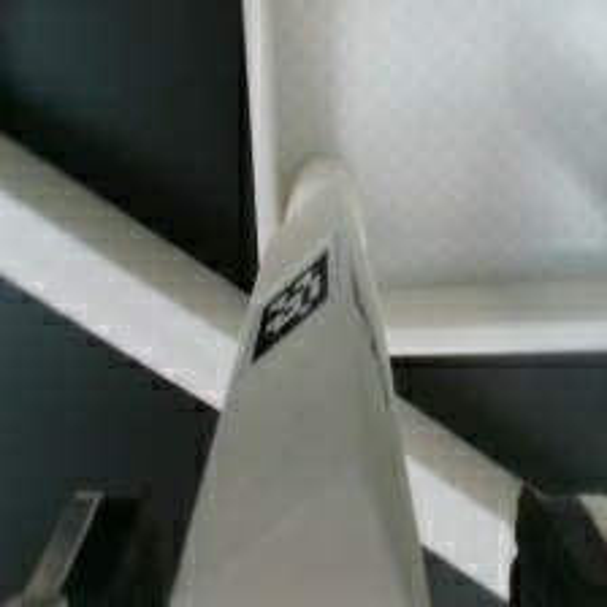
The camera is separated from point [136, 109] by 7.4 in.
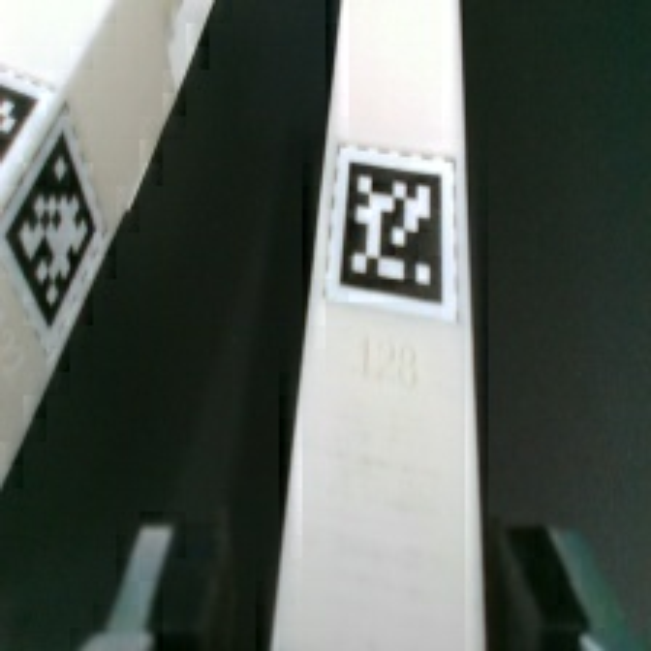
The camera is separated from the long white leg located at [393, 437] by 3.1 in.
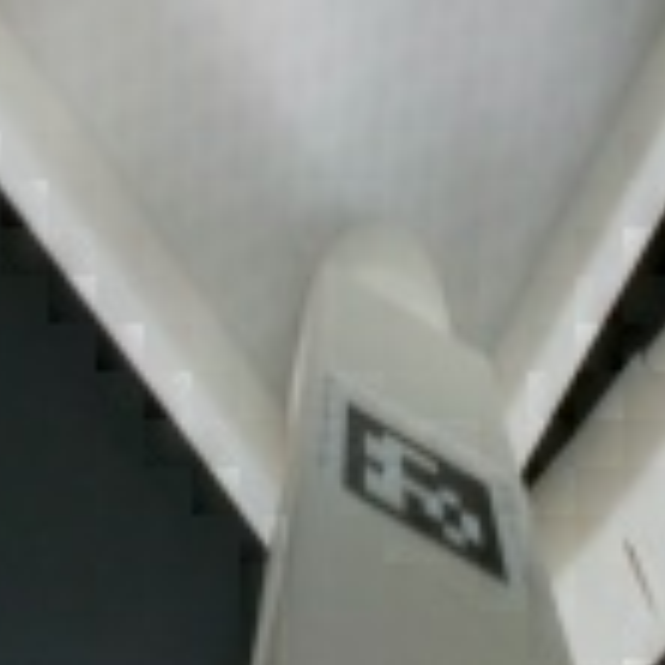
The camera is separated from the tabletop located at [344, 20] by 7.8 in.
